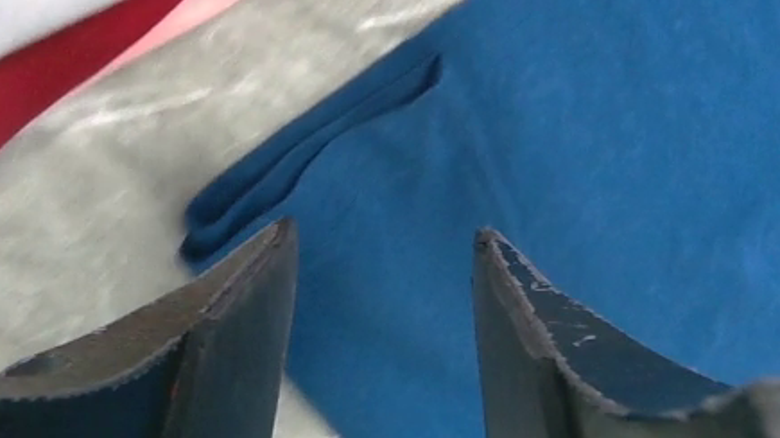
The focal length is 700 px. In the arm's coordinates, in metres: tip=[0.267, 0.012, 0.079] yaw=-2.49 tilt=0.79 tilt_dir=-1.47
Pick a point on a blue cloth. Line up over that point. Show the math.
Blue cloth: pixel (691, 101)
Going straight down, the gripper lands at: (284, 171)
Gap right in the image ≈ 0.163 m
Gap up in the image ≈ 0.013 m
Image right, in the arm's axes = (cos(yaw), sin(yaw)) = (cos(-2.49), sin(-2.49)) = (-0.795, -0.606)
Image up, in the arm's axes = (-sin(yaw), cos(yaw)) = (0.606, -0.795)
Move = gap right × image right + gap up × image up = 0.163 × (-0.795, -0.606) + 0.013 × (0.606, -0.795) = (-0.122, -0.109) m
Goal = tip + move = (0.267, 0.012) + (-0.122, -0.109) = (0.145, -0.097) m
Length of the move = √((-0.122)² + (-0.109)²) = 0.164 m
Lined up before moving (within 0.02 m)? 0.164 ≥ 0.02, so no
